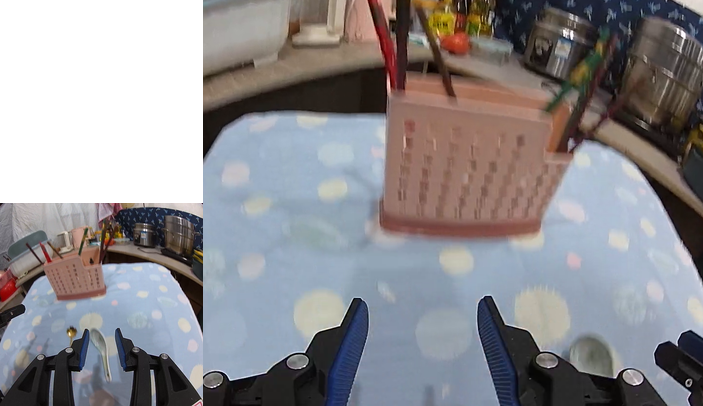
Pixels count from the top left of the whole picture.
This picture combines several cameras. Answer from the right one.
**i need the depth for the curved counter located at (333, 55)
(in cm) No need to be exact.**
Looks like 62 centimetres.

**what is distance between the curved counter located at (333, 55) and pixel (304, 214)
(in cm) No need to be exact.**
Somewhere around 52 centimetres.

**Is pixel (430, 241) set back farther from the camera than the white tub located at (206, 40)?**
no

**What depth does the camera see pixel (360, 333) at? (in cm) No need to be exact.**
It's 10 centimetres away.

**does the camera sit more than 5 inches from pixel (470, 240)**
yes

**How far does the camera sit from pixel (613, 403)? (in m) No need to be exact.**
About 0.06 metres.

